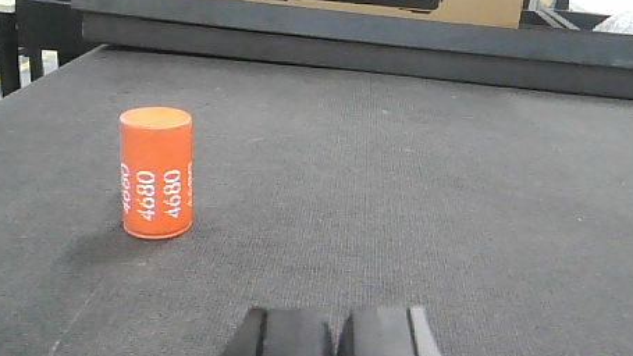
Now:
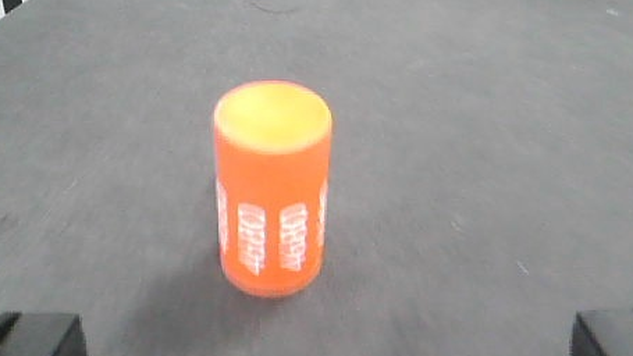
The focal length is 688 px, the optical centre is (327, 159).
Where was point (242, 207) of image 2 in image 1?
[138, 169]
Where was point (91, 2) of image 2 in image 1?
[10, 121]
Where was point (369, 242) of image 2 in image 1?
[222, 214]
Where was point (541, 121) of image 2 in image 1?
[335, 160]
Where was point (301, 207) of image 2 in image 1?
[176, 172]
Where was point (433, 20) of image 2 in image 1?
[263, 119]
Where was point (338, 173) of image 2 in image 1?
[200, 188]
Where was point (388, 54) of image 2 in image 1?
[232, 136]
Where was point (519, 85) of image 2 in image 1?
[321, 146]
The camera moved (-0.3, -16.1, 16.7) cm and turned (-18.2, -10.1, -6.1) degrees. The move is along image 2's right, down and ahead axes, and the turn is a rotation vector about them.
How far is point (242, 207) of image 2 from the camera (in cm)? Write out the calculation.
Same point in image 1: (138, 169)
Lens distortion: small
Corrected for the turn = (138, 169) rotated by (18.2, 10.1, 6.1) degrees = (270, -67)
Parallax in y = -67 - 207 = -274 px
Pixels from centre = -67 - 159 = -226 px
Depth = (focal length · move down - pixels from centre · move ahead) / parallax = (688 · (-16.1) - (-226) · 16.7) / (-274) = (-11076.8 - (-3774.2)) / (-274) = -7302.6 / (-274) = 26.7 cm
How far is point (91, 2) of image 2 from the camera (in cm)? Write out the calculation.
Same point in image 1: (10, 121)
Lens distortion: small
Corrected for the turn = (10, 121) rotated by (18.2, 10.1, 6.1) degrees = (147, -129)
Parallax in y = -129 - 2 = -131 px
Pixels from centre = -129 - 159 = -288 px
Depth = (focal length · move down - pixels from centre · move ahead) / parallax = (688 · (-16.1) - (-288) · 16.7) / (-131) = (-11076.8 - (-4809.6)) / (-131) = -6267.2 / (-131) = 47.8 cm
